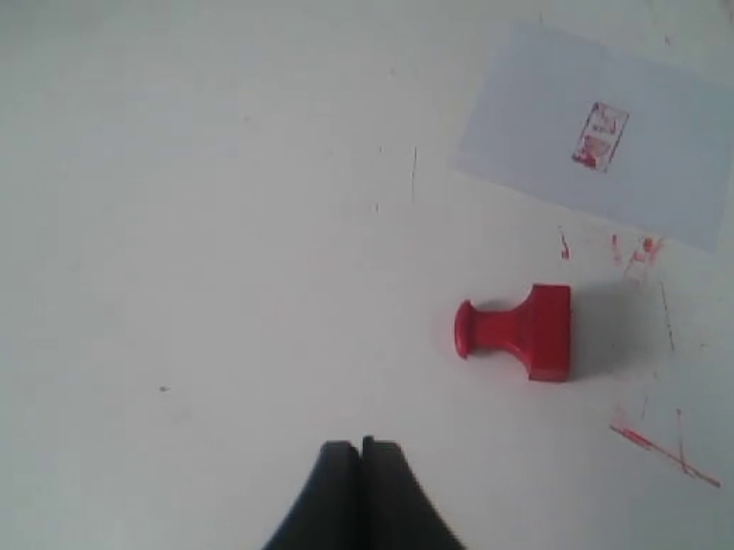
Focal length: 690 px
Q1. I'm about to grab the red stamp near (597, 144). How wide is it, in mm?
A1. Approximately 19 mm.

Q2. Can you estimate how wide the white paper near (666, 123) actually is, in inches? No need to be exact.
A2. My estimate is 5 in.

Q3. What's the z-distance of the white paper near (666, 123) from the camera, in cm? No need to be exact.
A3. Around 38 cm.

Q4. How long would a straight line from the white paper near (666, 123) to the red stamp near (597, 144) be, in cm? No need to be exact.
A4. Estimated: 4 cm.

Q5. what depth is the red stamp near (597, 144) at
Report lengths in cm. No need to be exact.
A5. The red stamp near (597, 144) sits about 38 cm away.

